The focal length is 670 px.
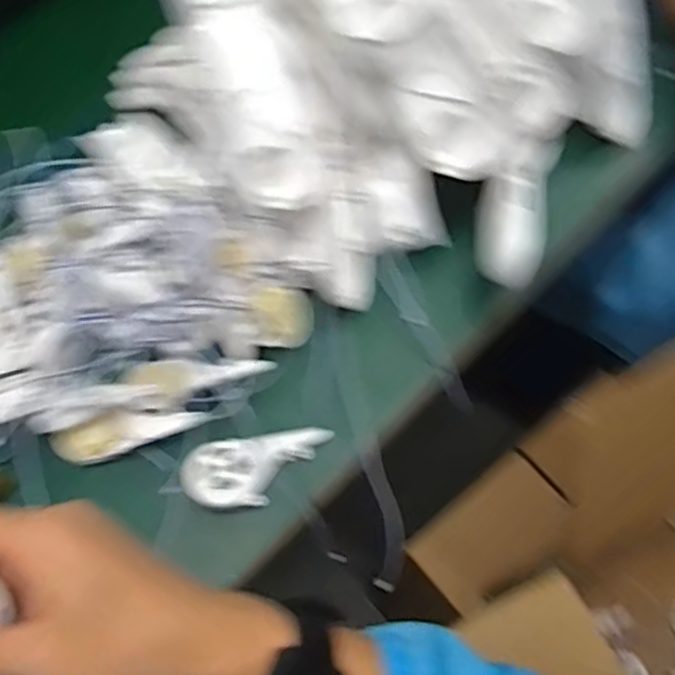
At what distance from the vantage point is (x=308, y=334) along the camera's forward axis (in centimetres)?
49.1

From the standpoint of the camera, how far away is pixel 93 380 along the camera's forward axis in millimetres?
435

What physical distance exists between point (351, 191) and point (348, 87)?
7.3 centimetres

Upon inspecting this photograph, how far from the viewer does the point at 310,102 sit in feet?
1.574

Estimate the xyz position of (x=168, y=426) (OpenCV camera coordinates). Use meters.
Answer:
(-0.114, 0.060, 0.437)

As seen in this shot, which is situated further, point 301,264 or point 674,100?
point 674,100

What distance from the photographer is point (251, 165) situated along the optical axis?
474 millimetres

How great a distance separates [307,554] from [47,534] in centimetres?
26.6

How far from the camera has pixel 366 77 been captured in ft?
1.600

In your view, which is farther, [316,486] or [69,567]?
[316,486]

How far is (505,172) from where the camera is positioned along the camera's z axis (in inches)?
20.41

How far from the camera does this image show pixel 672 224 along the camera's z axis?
30.71 inches

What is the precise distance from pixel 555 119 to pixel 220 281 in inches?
11.13

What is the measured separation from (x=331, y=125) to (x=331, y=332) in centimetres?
14.6

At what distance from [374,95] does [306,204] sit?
3.49 inches

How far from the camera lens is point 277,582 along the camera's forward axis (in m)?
0.492

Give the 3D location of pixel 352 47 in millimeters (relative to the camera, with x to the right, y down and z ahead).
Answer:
(7, -197, 482)

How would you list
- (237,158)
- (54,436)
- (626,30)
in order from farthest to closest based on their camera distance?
1. (626,30)
2. (237,158)
3. (54,436)

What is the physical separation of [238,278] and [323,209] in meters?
0.077

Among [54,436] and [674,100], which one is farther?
[674,100]

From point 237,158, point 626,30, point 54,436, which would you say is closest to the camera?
point 54,436

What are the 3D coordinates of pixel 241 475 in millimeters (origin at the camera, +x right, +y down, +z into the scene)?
(-64, 92, 432)

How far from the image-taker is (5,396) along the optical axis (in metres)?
0.429
